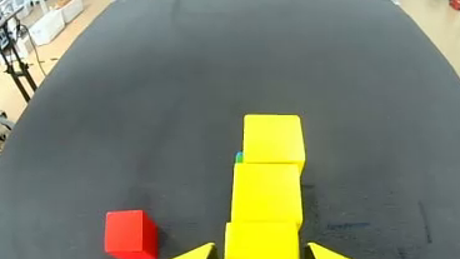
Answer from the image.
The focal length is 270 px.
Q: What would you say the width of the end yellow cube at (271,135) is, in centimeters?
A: 3.0
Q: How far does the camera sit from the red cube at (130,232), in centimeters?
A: 15.4
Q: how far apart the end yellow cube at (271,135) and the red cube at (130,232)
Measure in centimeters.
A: 11.5
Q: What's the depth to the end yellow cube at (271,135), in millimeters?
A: 132
